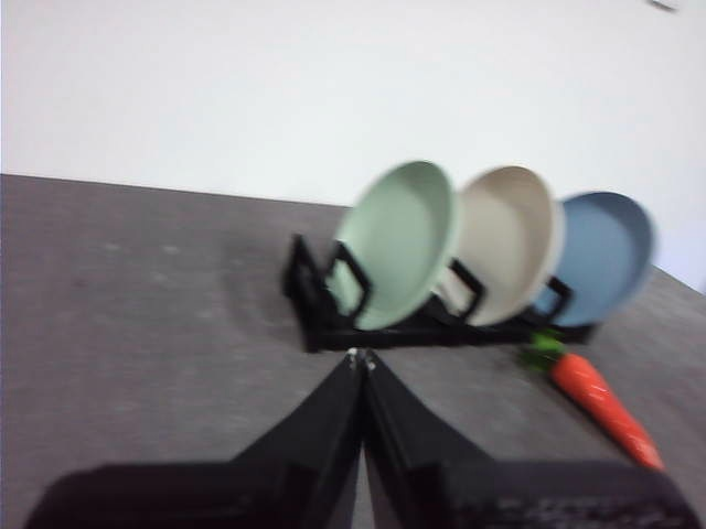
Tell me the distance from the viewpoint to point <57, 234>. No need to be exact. Roughly 59 cm.
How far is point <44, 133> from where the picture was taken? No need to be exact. Point <44, 133> sits about 68 cm away.
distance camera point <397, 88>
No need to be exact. 84 cm, roughly.
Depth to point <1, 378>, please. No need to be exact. The camera is 39 cm from point <1, 378>.
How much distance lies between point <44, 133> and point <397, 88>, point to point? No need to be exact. I get 53 cm.
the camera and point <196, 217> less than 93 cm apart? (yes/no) Yes.
